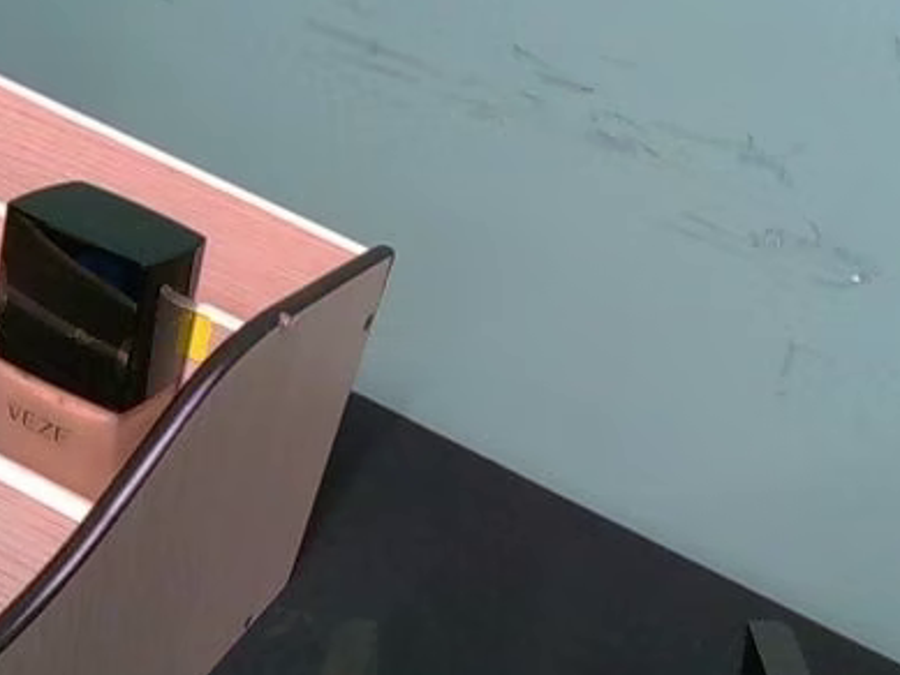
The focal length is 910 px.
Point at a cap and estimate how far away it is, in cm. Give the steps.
Position in the image: (96, 278)
Opposite edges: (78, 393), (110, 195)
Span in the image = sqrt((110 - 78)**2 + (393 - 195)**2) = 201 px
Actual span ~ 4.7 cm
Distance = focal length * actual span / span in the image = 910 * 4.7 / 201 = 21.3 cm
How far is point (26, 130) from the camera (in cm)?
28.8
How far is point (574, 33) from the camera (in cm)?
38.9
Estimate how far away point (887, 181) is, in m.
0.37
